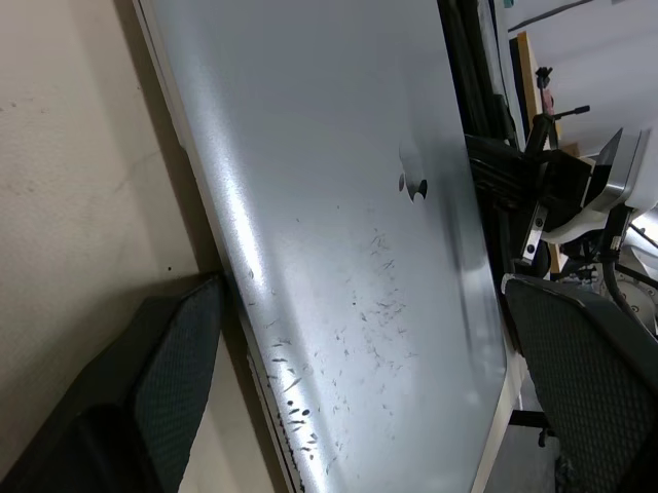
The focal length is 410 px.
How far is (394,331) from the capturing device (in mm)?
133

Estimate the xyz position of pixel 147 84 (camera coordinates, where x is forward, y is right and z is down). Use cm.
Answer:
(8.6, -4.0, -3.5)

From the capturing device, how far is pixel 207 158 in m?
0.086

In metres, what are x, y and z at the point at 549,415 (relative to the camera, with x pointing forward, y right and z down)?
(0.081, 0.044, 0.034)

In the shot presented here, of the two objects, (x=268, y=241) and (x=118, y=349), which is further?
(x=268, y=241)

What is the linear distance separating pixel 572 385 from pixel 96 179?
0.099m

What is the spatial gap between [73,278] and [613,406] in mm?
96

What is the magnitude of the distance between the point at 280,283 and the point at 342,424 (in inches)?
1.66

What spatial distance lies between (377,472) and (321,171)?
8.7cm

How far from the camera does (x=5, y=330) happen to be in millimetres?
65

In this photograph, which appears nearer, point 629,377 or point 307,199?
point 629,377

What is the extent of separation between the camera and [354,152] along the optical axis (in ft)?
0.415

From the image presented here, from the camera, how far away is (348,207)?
119 millimetres

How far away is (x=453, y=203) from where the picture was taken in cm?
21.8

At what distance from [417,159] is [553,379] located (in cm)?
11.5

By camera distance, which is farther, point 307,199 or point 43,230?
point 307,199

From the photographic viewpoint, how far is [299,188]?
0.336ft

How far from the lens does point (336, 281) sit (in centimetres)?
11.0

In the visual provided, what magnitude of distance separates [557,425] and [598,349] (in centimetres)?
1.9

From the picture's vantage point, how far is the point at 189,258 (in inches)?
3.59

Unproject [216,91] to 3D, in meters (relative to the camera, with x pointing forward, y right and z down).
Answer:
(0.086, -0.025, -0.033)
